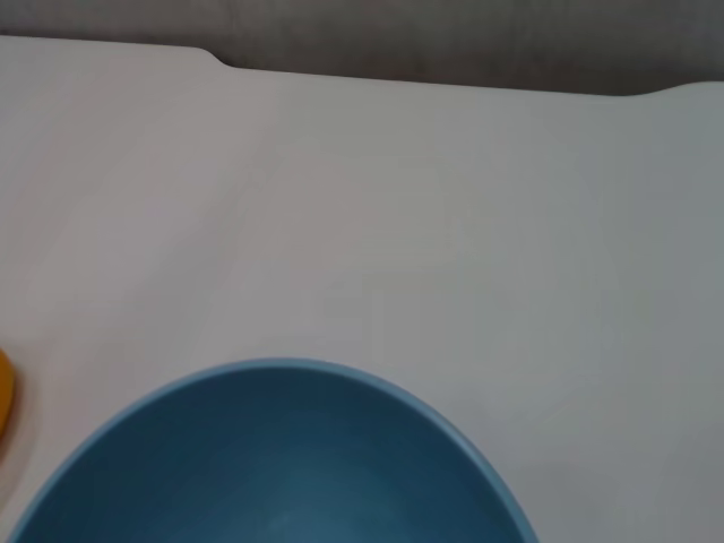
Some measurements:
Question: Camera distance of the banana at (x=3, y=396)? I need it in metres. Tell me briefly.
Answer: I'd estimate 0.361 meters.

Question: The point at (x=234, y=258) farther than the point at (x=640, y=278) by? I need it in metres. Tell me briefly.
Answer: It's 0.070 meters deeper.

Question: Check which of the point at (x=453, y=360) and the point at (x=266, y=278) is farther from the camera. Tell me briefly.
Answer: the point at (x=266, y=278)

